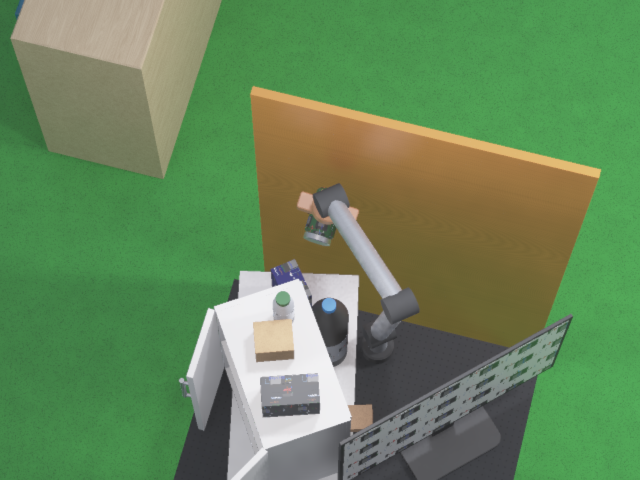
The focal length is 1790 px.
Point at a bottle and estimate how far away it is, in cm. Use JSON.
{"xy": [333, 327], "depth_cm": 389.3}
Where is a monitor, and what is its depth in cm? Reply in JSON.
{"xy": [451, 414], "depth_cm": 390.7}
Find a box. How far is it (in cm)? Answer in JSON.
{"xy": [360, 416], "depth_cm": 405.3}
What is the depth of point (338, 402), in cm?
367.2
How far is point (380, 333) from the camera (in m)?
3.916
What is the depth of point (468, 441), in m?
4.050
